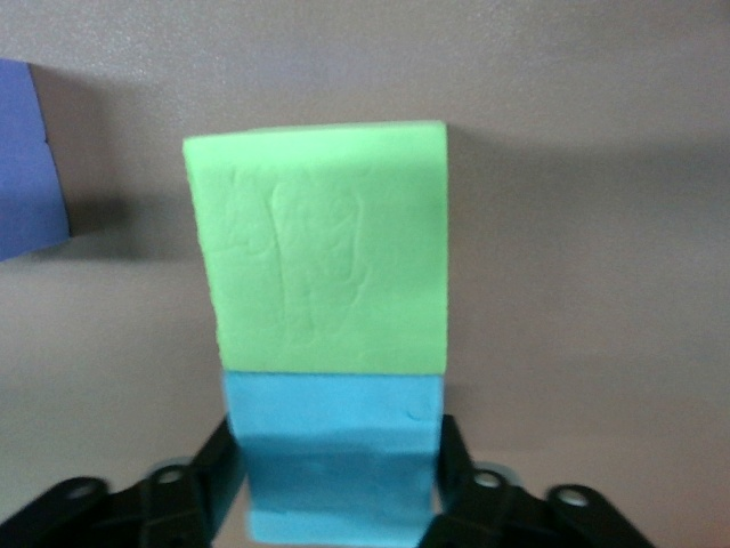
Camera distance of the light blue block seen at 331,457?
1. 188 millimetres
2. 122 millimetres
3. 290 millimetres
2
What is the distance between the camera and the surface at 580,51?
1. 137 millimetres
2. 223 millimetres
1
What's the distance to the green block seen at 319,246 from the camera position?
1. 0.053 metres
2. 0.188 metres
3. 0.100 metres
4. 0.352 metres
3
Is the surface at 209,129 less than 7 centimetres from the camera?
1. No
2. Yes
1
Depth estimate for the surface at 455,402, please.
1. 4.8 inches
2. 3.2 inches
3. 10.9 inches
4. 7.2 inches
4
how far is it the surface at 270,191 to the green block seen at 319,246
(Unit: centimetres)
1.6 centimetres
